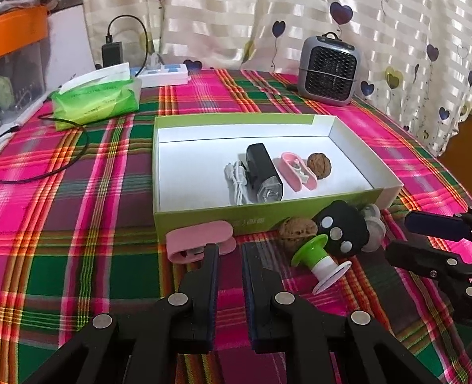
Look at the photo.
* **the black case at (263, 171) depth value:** 218 mm
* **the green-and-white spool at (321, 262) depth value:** 157 mm
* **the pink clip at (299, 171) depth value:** 247 mm
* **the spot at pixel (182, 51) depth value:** 493 mm
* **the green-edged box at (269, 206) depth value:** 179 mm
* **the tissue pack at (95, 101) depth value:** 298 mm
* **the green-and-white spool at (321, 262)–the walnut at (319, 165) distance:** 120 mm
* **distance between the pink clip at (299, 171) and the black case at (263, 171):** 50 mm
